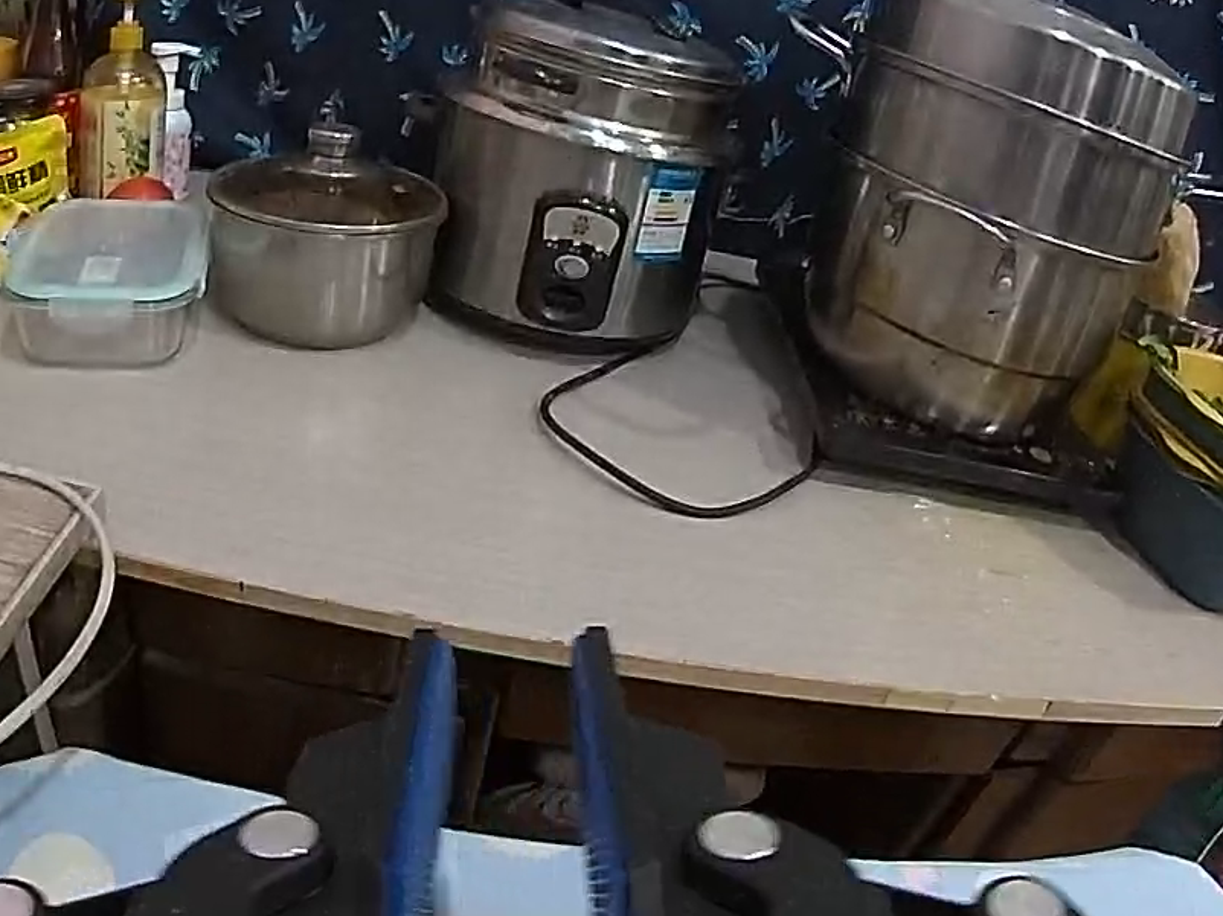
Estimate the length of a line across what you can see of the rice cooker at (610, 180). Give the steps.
Physical span ≈ 22.6 cm
Edges: (439, 139), (715, 205)
Span in the image = sqrt((715 - 439)^2 + (205 - 139)^2) = 284 px
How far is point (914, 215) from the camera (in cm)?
60.9
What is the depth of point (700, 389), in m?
0.76
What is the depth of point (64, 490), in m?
0.46
